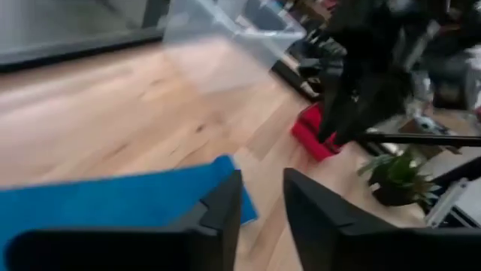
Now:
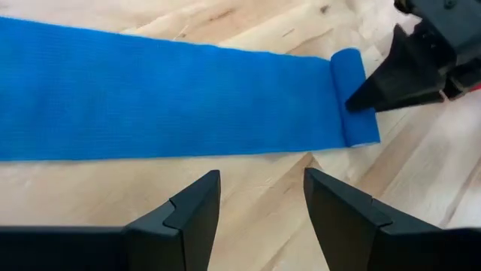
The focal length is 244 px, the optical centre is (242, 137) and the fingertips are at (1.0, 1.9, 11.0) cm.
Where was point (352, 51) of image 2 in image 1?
[223, 156]
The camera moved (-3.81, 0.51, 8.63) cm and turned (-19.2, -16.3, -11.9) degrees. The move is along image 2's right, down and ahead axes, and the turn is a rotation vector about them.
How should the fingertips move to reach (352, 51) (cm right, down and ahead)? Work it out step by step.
Same point in image 1: (223, 156)
Lens distortion: small
Corrected for the turn = (223, 156) rotated by (19.2, 16.3, 11.9) degrees = (299, 75)
Parallax in x = 299 - 352 = -53 px
Pixels from centre = 299 - 242 = 57 px
Depth = (focal length * move right - pixels from centre * move ahead) / parallax = (244 * (-3.81) - 57 * 8.63) / (-53) = (-929.64 - 491.91) / (-53) = -1421.55 / (-53) = 26.8 cm
Right of the camera: about 12.3 cm
Down from the camera: about -9.5 cm
From the fingertips = (right, down, depth) - fingertips = (12.3, -9.5, 26.8) - (1.0, 1.9, 11.0) = (11.3, -11.4, 15.8) cm
Is that point where the fingertips would close? no
